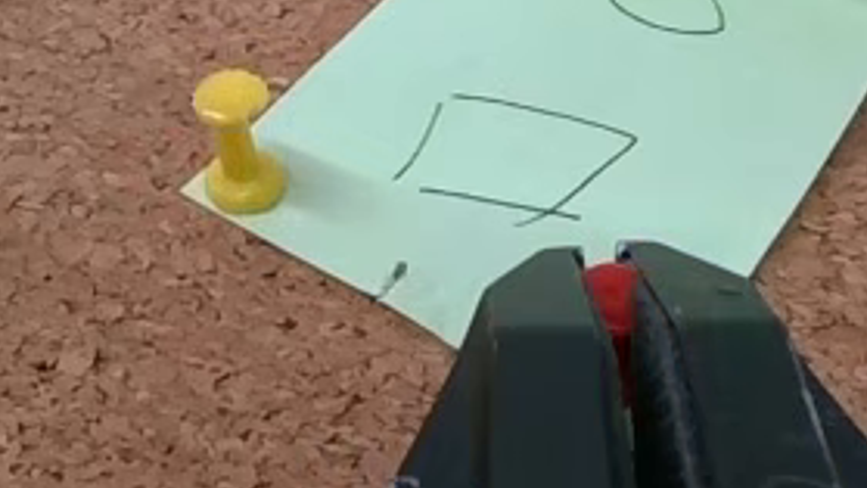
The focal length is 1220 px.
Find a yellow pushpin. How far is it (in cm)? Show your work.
Location: (237, 138)
Endpoints: (228, 68), (250, 213)
Span in the image = sqrt((250 - 228)**2 + (213 - 68)**2) = 147 px
Real span ~ 1.4 cm
Distance = focal length * real span / span in the image = 1220 * 1.4 / 147 = 11.6 cm
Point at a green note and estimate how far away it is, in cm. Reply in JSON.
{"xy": [623, 66], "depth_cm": 12.8}
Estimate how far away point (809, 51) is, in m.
0.129
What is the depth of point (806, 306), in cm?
10.8
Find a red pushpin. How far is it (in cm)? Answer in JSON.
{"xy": [601, 287], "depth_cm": 9.3}
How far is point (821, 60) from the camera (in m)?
0.128
